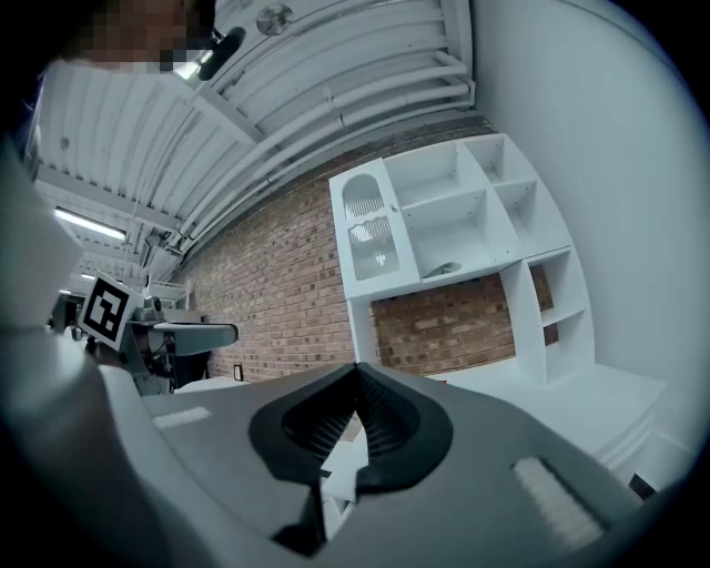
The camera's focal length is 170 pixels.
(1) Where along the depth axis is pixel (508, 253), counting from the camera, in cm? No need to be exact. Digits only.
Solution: 53
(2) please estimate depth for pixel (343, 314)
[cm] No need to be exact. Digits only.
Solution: 100
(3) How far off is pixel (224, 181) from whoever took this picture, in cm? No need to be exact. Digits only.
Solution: 116
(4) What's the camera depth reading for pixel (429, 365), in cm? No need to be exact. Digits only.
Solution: 79
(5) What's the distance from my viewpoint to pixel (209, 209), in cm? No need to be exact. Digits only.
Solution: 148
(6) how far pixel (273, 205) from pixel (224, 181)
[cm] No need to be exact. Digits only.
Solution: 53
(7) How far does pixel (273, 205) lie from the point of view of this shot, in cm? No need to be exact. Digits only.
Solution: 144
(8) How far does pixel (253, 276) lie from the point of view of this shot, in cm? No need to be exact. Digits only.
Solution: 137
